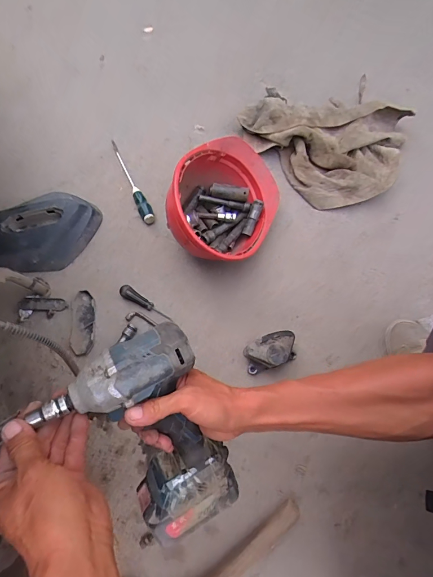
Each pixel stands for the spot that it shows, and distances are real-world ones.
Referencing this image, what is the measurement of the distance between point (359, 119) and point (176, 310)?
2.162 feet

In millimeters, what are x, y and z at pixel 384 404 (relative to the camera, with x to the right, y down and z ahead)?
(181, 126, 357)

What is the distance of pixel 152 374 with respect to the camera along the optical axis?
1.104ft

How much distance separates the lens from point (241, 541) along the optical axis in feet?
1.759

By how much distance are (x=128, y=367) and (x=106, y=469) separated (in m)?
0.362

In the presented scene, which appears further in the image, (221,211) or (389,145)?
(389,145)

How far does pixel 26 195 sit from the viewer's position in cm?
83.3

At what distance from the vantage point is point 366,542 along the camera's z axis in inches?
20.86

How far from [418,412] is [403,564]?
34.8cm

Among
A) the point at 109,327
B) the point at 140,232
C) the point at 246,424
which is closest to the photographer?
the point at 246,424

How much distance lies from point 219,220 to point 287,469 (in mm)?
496

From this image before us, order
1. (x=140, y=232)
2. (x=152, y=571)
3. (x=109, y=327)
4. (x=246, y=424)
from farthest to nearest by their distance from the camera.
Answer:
(x=140, y=232)
(x=109, y=327)
(x=152, y=571)
(x=246, y=424)

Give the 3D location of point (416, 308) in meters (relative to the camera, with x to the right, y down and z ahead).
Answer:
(0.412, 0.041, 0.683)

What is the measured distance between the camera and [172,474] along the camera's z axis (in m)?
0.385

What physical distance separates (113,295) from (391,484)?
616 millimetres

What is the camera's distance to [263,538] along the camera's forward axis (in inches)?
20.36

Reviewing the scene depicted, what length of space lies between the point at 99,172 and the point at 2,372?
1.695 ft

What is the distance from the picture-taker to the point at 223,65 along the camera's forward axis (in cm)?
98.5

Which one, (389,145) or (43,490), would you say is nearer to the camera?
(43,490)

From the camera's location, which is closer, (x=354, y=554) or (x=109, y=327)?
(x=354, y=554)

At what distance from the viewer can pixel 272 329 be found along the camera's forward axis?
674 millimetres

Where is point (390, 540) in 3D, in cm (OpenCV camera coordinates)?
(27.9, 40.4, 53.1)

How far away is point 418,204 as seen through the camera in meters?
0.787
